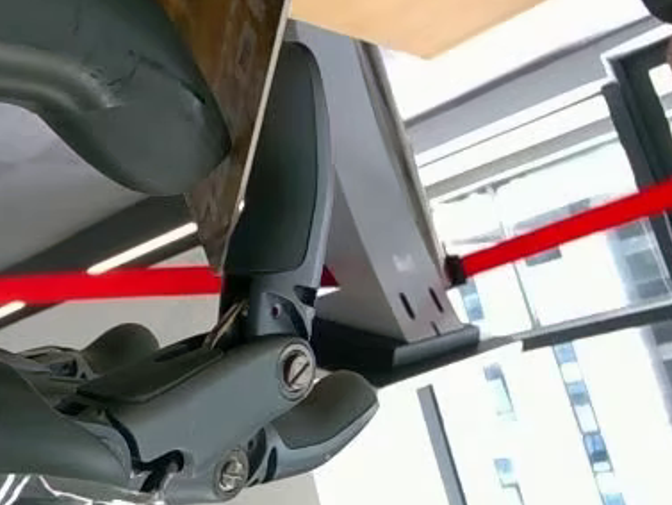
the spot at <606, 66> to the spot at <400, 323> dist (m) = 2.7
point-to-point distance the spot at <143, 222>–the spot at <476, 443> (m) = 2.1
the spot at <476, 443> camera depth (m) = 4.3
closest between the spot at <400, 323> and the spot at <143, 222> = spot at <400, 323>
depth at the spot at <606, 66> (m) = 3.6
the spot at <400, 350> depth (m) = 1.3
